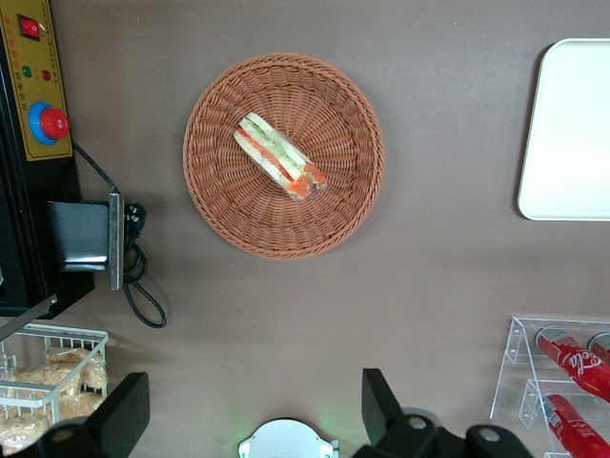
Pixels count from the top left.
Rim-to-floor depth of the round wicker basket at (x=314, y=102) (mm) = 48
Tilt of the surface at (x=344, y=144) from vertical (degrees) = 80
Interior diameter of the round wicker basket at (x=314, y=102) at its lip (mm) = 273
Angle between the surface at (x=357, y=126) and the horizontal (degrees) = 55
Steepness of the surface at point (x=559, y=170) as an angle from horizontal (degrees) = 0
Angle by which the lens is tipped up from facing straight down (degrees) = 13
